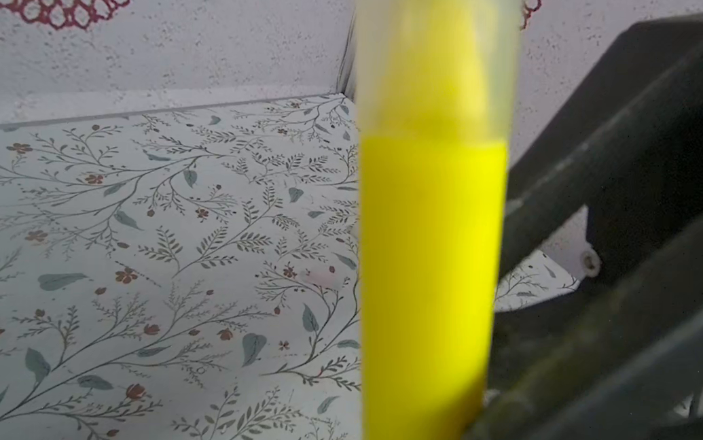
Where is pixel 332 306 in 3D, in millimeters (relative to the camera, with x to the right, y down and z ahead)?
(-17, 82, 464)

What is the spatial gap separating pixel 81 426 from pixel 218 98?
1.610 feet

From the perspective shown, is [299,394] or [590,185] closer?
[590,185]

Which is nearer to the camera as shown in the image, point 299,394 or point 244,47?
point 299,394

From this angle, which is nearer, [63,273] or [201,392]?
[201,392]

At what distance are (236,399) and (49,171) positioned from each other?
11.88 inches

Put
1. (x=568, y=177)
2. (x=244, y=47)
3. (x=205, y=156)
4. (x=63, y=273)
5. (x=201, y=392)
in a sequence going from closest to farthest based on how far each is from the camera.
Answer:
(x=568, y=177), (x=201, y=392), (x=63, y=273), (x=205, y=156), (x=244, y=47)

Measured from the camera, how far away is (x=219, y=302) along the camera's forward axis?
433 millimetres

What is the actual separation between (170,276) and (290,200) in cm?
17.6

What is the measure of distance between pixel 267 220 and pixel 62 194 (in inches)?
7.44

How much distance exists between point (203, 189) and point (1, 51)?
0.768 feet

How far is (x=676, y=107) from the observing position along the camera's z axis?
7.6 cm

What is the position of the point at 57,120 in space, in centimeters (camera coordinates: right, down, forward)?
(-33.4, -10.7, 59.1)

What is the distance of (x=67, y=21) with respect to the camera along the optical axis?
0.563 m

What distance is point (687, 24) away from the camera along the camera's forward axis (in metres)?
0.079

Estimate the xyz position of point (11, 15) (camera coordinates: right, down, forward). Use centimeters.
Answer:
(-33.8, -19.3, 52.6)

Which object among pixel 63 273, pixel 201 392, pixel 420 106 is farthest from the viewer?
pixel 63 273

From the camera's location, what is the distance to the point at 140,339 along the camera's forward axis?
15.19 inches

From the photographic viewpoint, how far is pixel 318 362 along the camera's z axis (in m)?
0.410

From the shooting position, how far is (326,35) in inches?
32.36

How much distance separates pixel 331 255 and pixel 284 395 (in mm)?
176

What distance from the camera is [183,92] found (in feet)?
2.284

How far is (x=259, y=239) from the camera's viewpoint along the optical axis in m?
0.509
